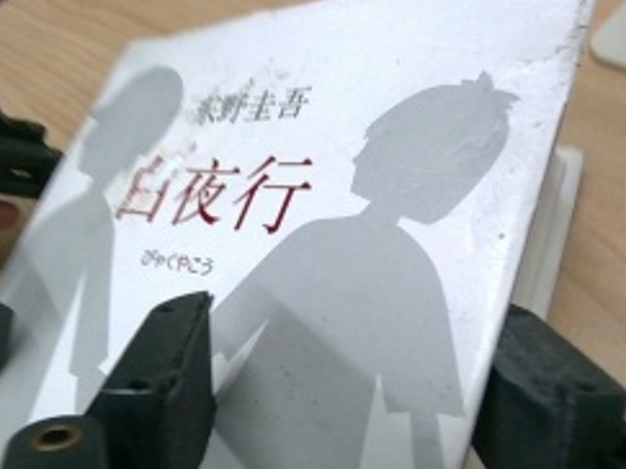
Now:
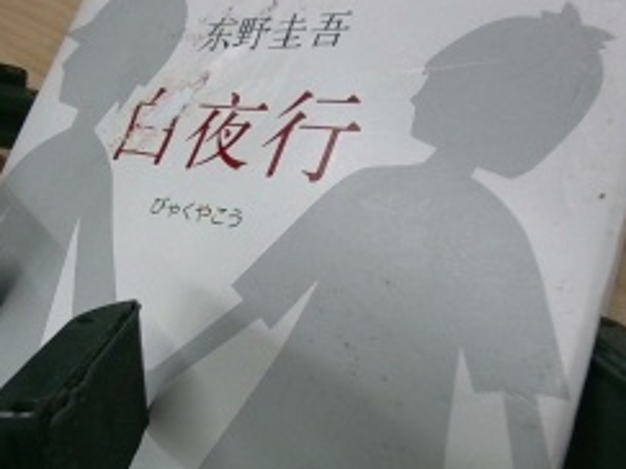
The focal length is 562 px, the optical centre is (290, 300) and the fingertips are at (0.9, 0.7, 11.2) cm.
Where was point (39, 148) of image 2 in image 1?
[56, 211]
